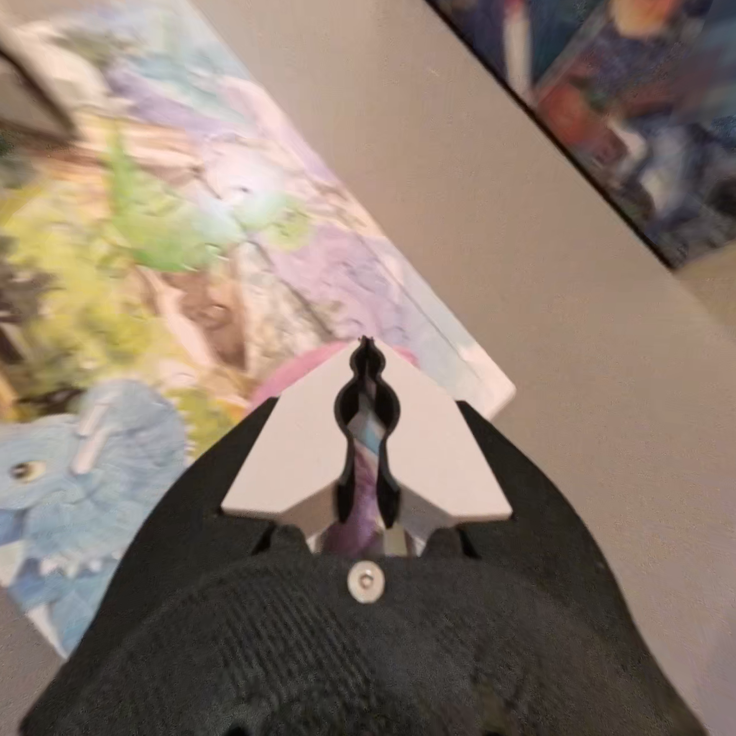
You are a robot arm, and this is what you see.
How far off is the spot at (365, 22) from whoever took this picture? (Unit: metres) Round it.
0.20 metres.
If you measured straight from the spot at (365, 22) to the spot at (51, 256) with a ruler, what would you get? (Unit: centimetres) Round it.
23 centimetres.
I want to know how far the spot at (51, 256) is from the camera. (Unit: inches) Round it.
5 inches.
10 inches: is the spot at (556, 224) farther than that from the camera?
No.
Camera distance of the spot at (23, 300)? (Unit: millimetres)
132 millimetres.
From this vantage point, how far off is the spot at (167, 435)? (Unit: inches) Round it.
5 inches.
